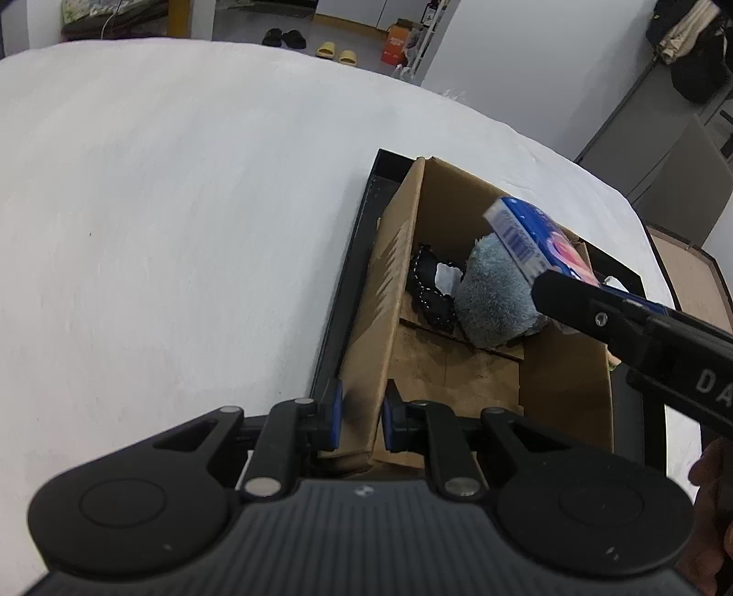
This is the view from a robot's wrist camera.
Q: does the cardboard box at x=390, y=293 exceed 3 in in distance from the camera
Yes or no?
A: yes
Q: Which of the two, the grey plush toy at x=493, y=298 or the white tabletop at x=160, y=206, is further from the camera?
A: white tabletop
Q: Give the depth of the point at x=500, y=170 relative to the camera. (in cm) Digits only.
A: 42.3
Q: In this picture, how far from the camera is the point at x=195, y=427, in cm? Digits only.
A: 8.0
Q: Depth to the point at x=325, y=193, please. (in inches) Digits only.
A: 11.6
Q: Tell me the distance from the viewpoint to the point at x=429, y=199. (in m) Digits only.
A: 0.219
